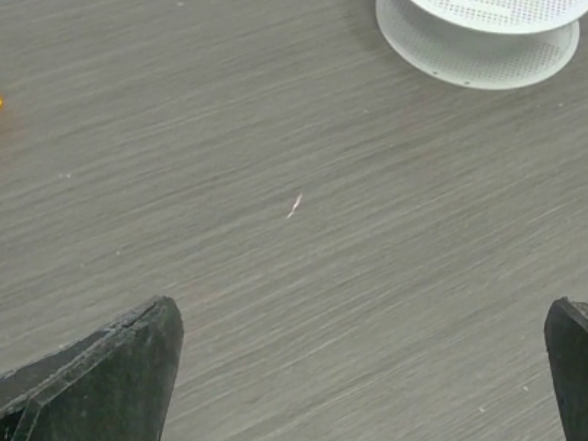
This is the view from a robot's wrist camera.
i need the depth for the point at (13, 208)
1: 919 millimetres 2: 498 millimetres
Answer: 2: 498 millimetres
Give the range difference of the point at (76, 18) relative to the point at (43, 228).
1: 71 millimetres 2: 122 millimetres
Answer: 2: 122 millimetres
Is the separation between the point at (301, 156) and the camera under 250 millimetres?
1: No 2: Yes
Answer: 1: No
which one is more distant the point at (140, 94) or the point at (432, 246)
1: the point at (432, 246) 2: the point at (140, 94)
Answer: 2: the point at (140, 94)
